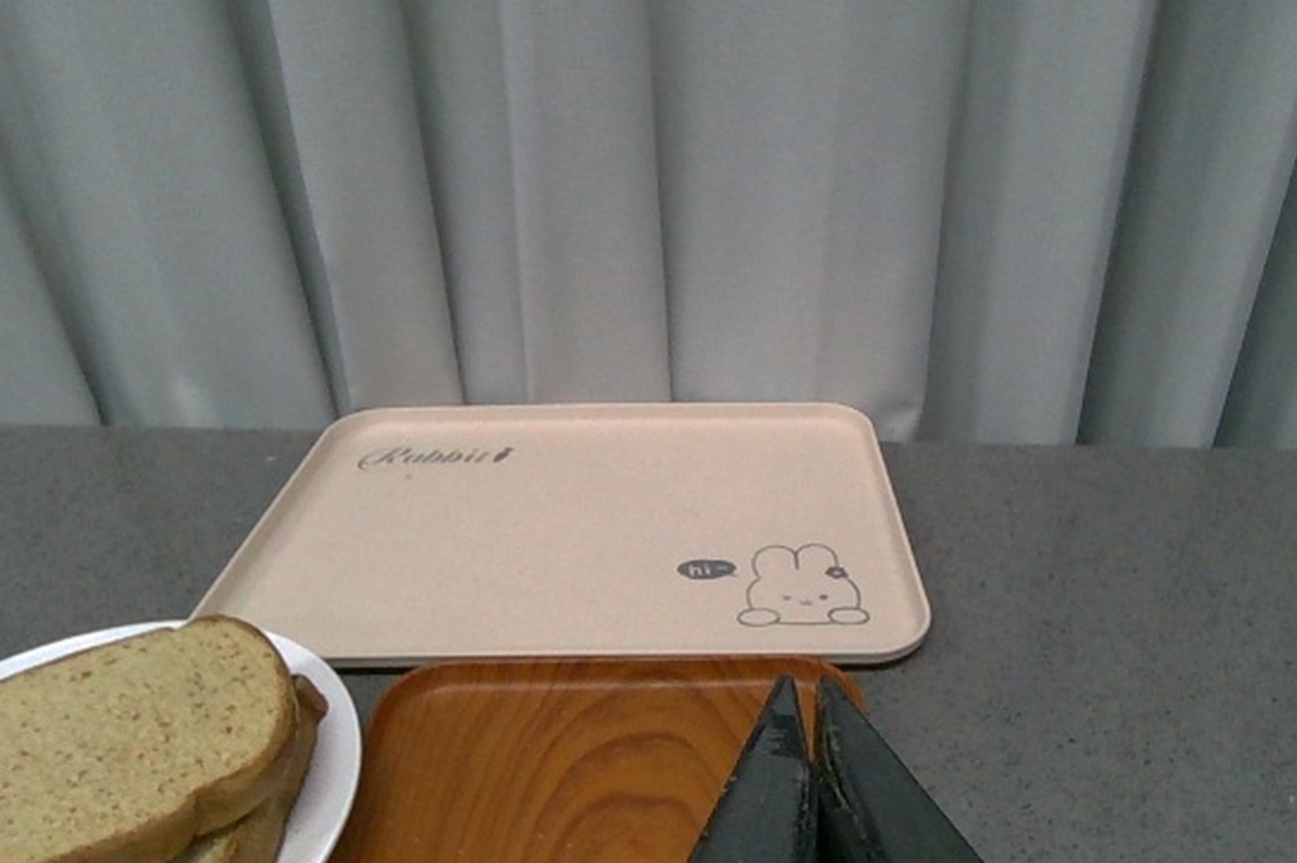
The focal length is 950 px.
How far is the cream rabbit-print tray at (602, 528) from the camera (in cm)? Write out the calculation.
Real span ≈ 37.5 cm
Edges: (248, 536), (904, 533)
Apparent span = √((904 − 248)² + (536 − 533)²) = 656 px
Distance from the camera = focal length × real span ÷ apparent span = 950 × 37.5 ÷ 656 = 54.3 cm
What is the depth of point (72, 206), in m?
0.604
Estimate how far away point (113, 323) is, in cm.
64.9
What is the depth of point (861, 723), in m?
0.091
